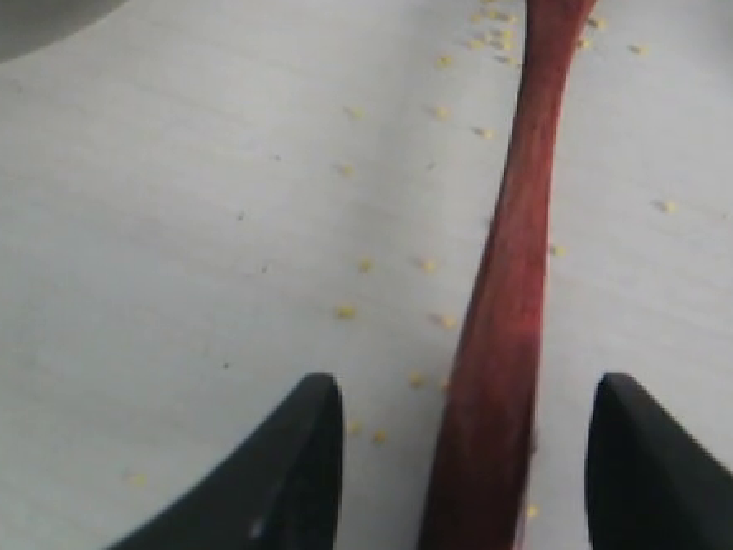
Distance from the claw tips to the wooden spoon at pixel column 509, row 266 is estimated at 32 mm.
